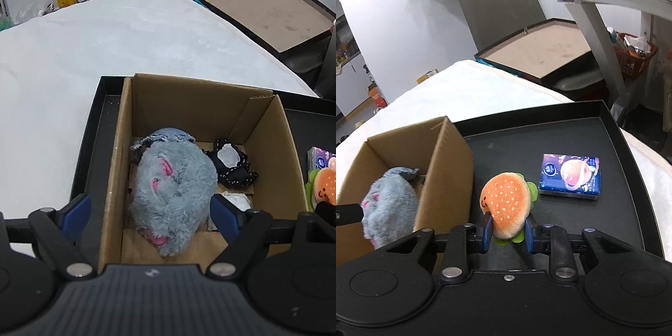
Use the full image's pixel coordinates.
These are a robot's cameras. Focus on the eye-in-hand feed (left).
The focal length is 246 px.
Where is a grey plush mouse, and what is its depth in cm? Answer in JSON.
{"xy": [174, 187], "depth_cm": 19.3}
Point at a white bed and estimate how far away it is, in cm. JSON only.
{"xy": [6, 105], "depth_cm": 33.3}
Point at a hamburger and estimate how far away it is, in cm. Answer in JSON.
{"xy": [330, 188], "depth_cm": 18.6}
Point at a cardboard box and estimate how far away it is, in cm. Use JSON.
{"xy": [282, 147], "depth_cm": 20.1}
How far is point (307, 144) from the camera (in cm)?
30.6
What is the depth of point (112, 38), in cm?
43.3
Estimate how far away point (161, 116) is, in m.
0.258
